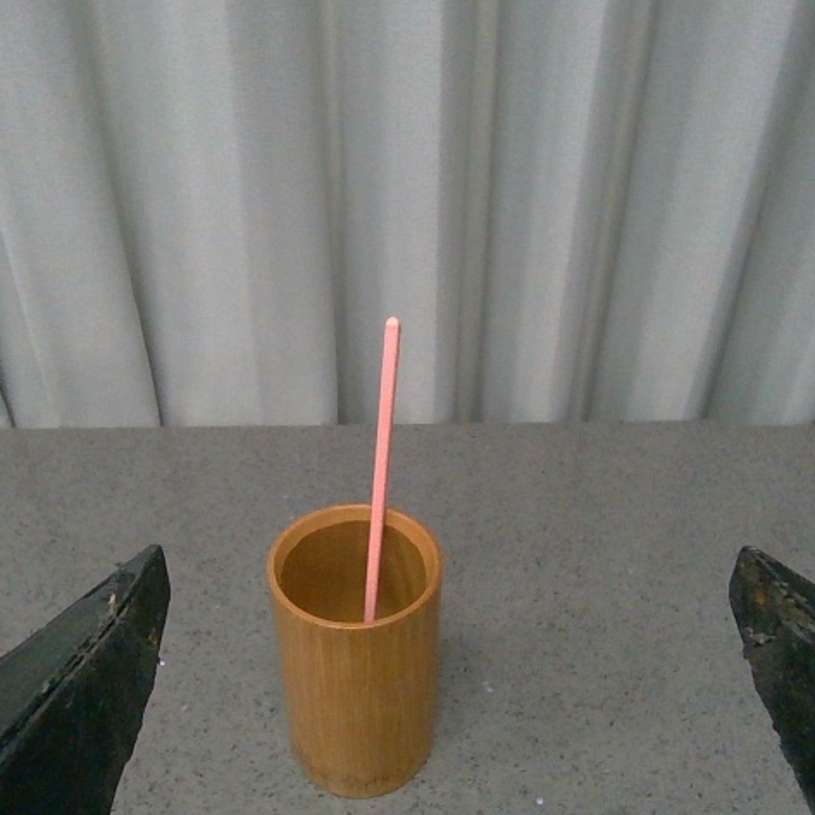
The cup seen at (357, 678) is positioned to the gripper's left.
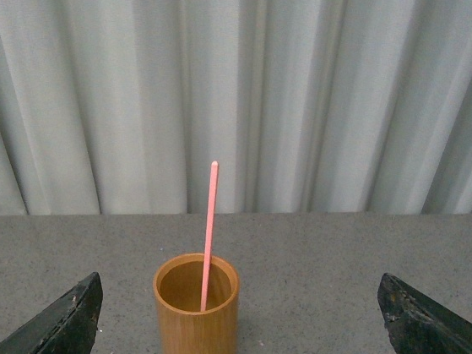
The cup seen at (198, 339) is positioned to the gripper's left.
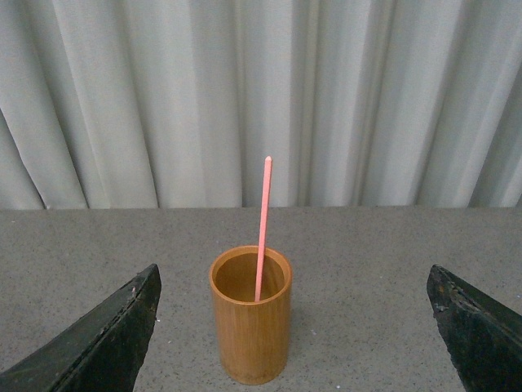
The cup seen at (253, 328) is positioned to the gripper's left.
